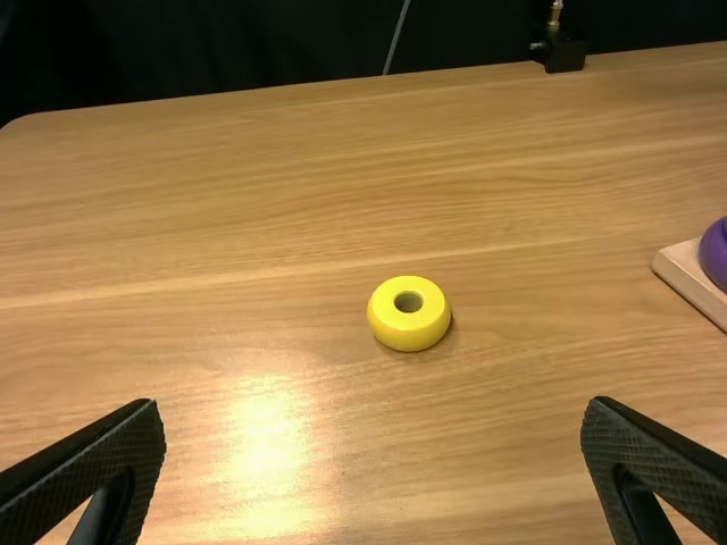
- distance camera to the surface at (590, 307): 0.270 m.
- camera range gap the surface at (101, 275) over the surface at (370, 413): 0.095 m.
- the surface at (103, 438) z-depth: 0.068 m.
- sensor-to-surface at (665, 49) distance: 0.572 m.
